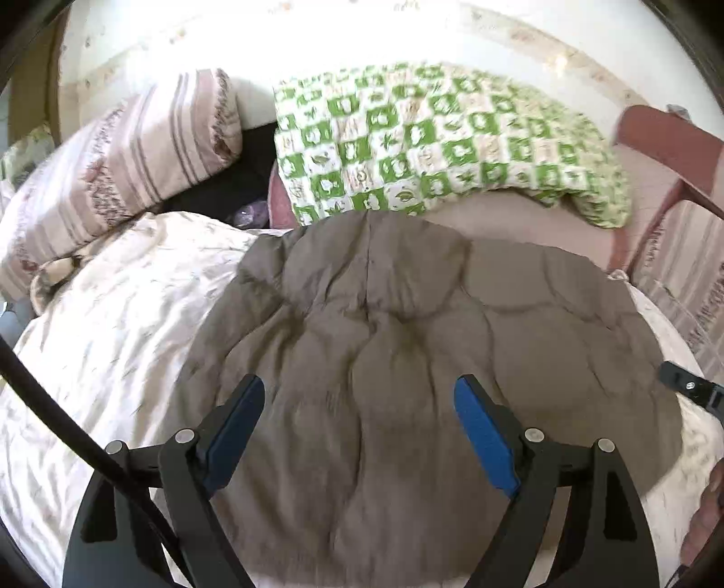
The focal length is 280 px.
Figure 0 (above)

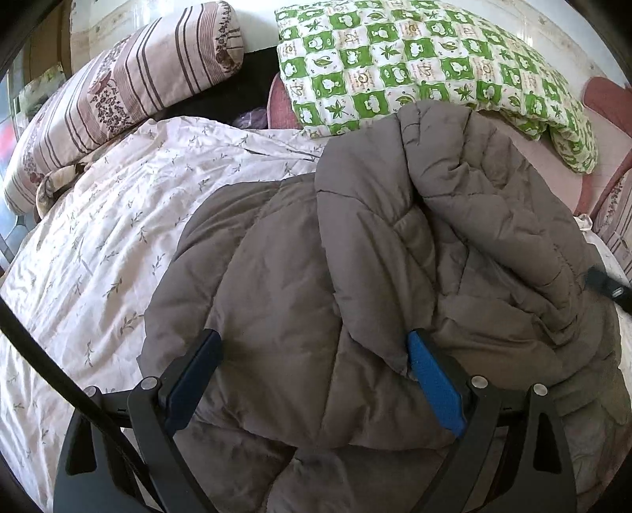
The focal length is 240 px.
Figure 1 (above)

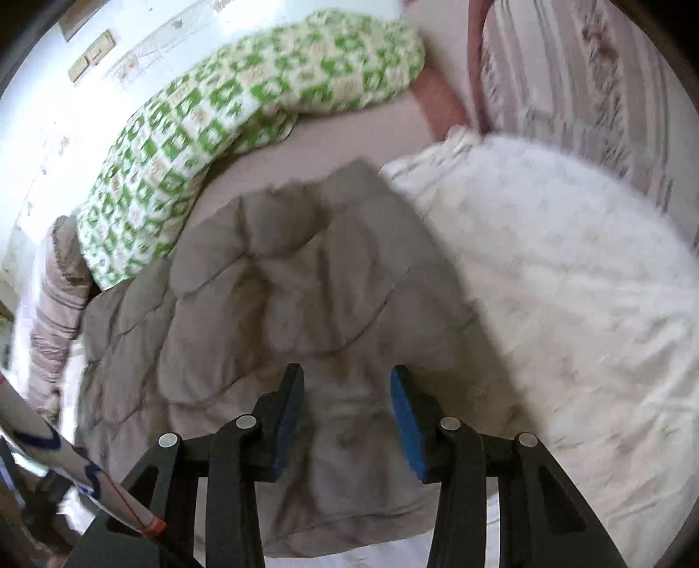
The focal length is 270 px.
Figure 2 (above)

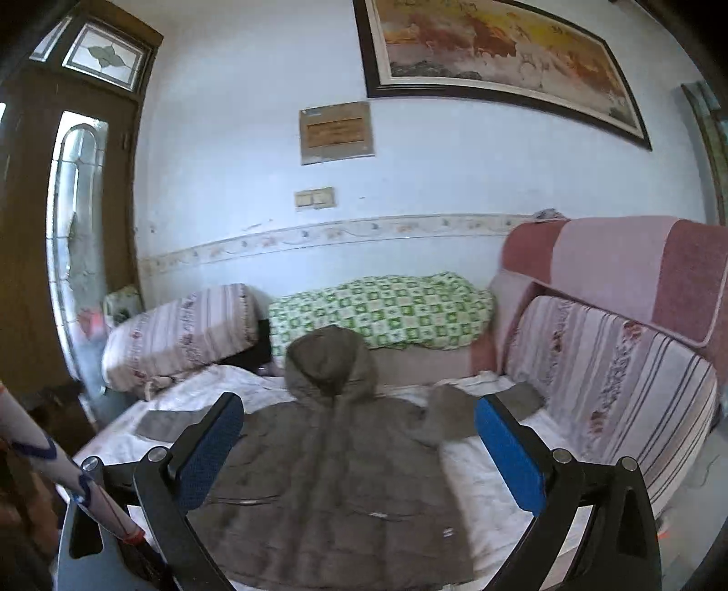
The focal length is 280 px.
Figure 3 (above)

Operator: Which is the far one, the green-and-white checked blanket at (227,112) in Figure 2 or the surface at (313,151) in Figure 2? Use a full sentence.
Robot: Between the green-and-white checked blanket at (227,112) in Figure 2 and the surface at (313,151) in Figure 2, the one lying at greater depth is the surface at (313,151) in Figure 2.
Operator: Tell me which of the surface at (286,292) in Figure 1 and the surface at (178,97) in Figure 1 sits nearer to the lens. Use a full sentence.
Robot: The surface at (286,292) in Figure 1 and the surface at (178,97) in Figure 1 differ in depth, and the closer of them is the surface at (286,292) in Figure 1.
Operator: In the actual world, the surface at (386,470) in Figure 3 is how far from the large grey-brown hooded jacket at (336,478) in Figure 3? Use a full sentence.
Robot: Going straight from the surface at (386,470) in Figure 3 to the large grey-brown hooded jacket at (336,478) in Figure 3 covers 106mm.
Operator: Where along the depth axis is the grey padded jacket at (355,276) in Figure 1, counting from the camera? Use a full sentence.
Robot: The z-distance from the camera to the grey padded jacket at (355,276) in Figure 1 is 101mm.
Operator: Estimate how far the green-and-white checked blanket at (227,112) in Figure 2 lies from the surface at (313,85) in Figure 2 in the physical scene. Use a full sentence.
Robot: The distance separating the surface at (313,85) in Figure 2 and the green-and-white checked blanket at (227,112) in Figure 2 is roughly 112mm.
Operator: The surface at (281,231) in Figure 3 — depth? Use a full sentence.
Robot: The distance between the lens and the surface at (281,231) in Figure 3 is 1171mm.
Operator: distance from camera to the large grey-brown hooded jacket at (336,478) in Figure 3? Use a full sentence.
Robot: The camera sees the large grey-brown hooded jacket at (336,478) in Figure 3 at a depth of 515mm.
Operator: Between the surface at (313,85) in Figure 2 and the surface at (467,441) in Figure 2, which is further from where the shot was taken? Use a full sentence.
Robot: Comparing the surface at (467,441) in Figure 2 with the surface at (313,85) in Figure 2, the object at greater depth is the surface at (313,85) in Figure 2.
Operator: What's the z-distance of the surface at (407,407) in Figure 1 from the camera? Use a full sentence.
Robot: Seen from the camera, the surface at (407,407) in Figure 1 lies at a depth of 85mm.
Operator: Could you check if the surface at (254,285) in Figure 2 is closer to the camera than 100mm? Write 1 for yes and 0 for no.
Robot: 0
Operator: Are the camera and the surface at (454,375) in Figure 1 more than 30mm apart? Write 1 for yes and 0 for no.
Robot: 1
